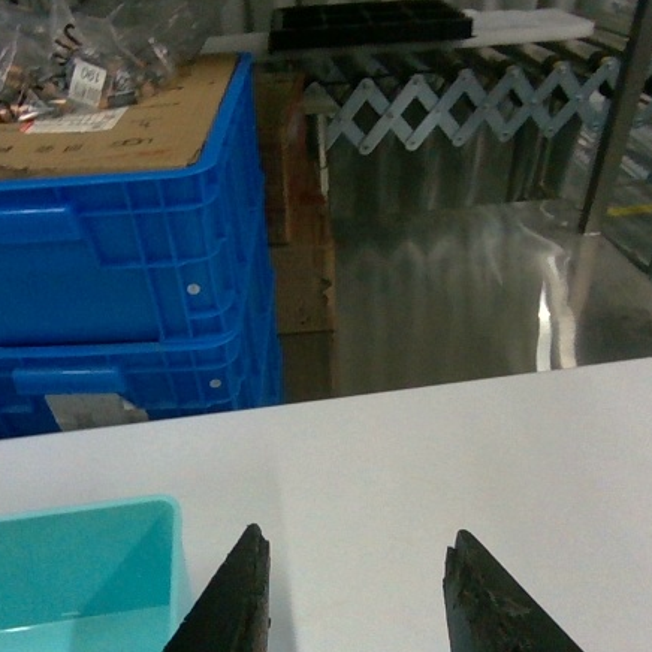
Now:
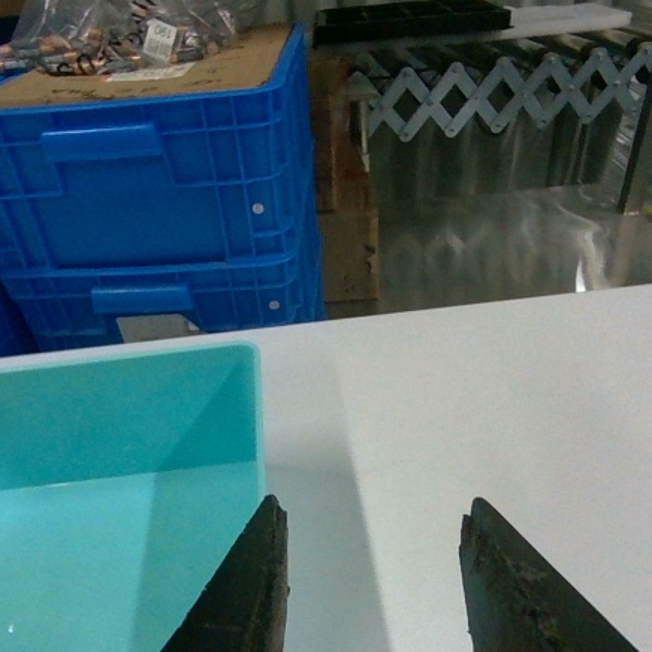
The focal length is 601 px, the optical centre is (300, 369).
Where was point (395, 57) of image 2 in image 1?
[354, 64]
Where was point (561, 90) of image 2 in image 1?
[523, 104]
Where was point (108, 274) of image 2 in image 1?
[31, 355]
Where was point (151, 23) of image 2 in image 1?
[78, 64]
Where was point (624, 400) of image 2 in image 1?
[580, 513]
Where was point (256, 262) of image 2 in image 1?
[193, 343]
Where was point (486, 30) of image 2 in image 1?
[448, 39]
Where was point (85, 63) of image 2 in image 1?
[3, 110]
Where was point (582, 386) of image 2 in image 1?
[537, 495]
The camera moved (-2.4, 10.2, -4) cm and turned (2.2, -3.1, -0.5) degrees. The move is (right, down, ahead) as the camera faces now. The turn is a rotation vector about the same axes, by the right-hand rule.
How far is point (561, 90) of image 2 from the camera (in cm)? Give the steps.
Match in image 1: (523, 104)
Lens distortion: small
Corrected for the turn = (523, 104) rotated by (-2.2, 3.1, 0.5) degrees = (559, 128)
Parallax in y = 128 - 90 = 38 px
Pixels from centre = 128 - 369 = -241 px
Depth = (focal length * move down - pixels from centre * move ahead) / parallax = (601 * 10.2 - (-241) * (-4)) / 38 = (6130.2 - 964) / 38 = 5166.2 / 38 = 136.0 cm
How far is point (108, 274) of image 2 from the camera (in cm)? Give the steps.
Match in image 1: (31, 355)
Lens distortion: small
Corrected for the turn = (31, 355) rotated by (-2.2, 3.1, 0.5) degrees = (69, 376)
Parallax in y = 376 - 274 = 102 px
Pixels from centre = 376 - 369 = 7 px
Depth = (focal length * move down - pixels from centre * move ahead) / parallax = (601 * 10.2 - 7 * (-4)) / 102 = (6130.2 - (-28)) / 102 = 6158.2 / 102 = 60.4 cm
